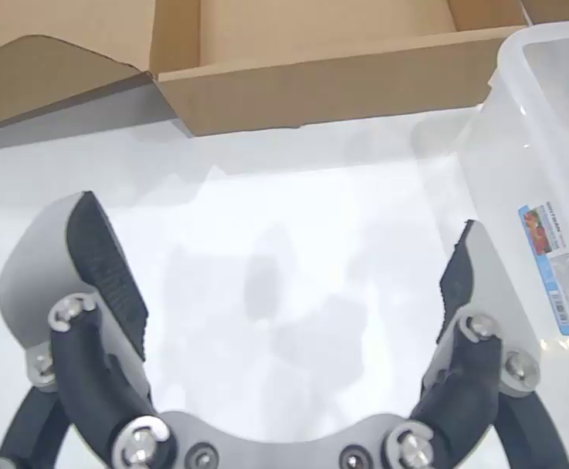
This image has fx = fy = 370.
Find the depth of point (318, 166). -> 0.246 metres.
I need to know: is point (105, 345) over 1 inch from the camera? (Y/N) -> Y.
